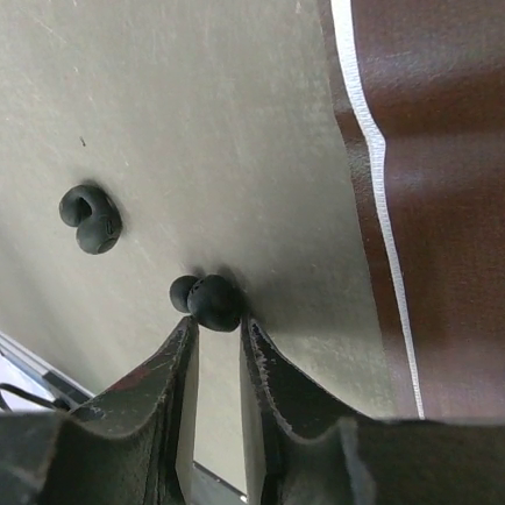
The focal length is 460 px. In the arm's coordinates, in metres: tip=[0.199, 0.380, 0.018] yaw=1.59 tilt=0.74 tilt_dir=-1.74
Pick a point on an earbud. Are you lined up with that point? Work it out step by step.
Earbud: at (207, 301)
Where the gripper would land, going straight down: (221, 323)
Error right in the image: about -0.003 m
Error up in the image: about 0.012 m
Image right, in the arm's axes = (cos(yaw), sin(yaw)) = (cos(1.59), sin(1.59)) = (-0.019, 1.000)
Image up, in the arm's axes = (-sin(yaw), cos(yaw)) = (-1.000, -0.019)
Move = error right * image right + error up * image up = -0.003 * (-0.019, 1.000) + 0.012 * (-1.000, -0.019) = (-0.012, -0.003) m
Goal = tip + move = (0.199, 0.380) + (-0.012, -0.003) = (0.187, 0.377) m
Length of the move = sqrt((-0.012)^2 + (-0.003)^2) = 0.012 m
Lined up (within 0.02 m)? 0.012 < 0.02, so yes
